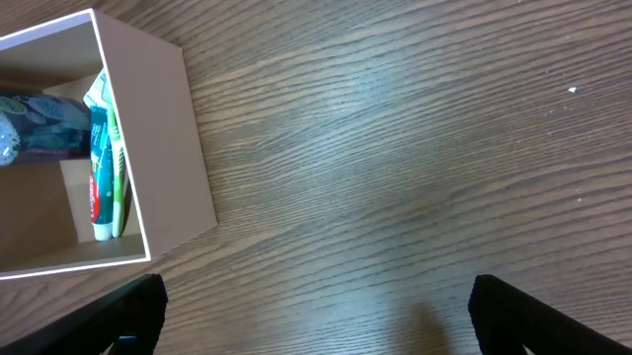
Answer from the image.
Should the TCP slide left or right to align with the box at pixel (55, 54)? left
How far is it, along the gripper's heading, from the fingertips to the box? 22.6 centimeters
Teleop check: in the wrist view, should I jog up or down to line up with the box, and how far? up: 5.3 centimeters
